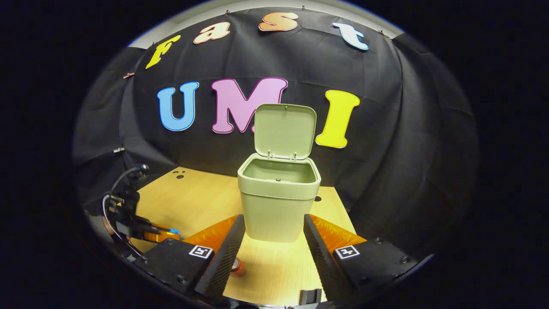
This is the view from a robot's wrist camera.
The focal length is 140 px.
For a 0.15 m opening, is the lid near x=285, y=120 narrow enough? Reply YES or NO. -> NO
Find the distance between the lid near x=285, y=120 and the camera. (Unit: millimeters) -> 415
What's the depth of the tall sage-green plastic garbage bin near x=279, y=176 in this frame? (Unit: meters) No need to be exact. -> 0.52
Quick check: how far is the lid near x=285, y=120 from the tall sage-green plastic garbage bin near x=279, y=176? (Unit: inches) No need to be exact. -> 9
